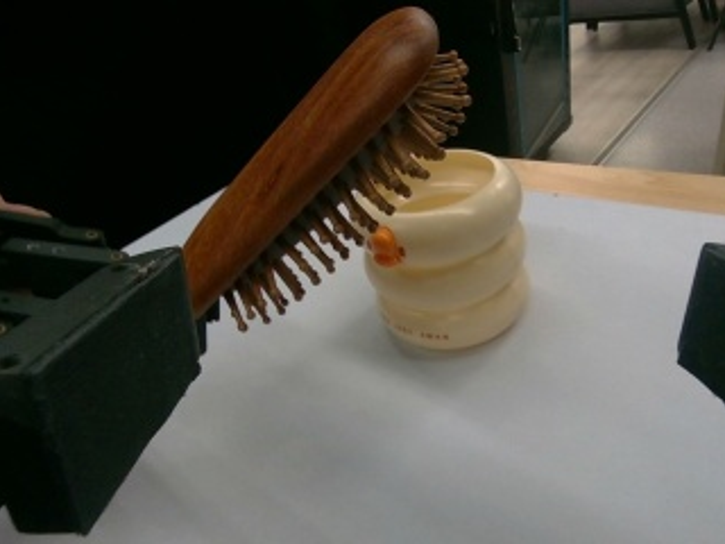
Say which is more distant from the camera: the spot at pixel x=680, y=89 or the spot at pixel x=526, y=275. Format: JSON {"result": "spot at pixel x=680, y=89"}
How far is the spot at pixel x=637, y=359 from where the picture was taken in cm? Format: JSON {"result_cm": 26}
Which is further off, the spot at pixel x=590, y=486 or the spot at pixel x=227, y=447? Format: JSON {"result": "spot at pixel x=227, y=447"}
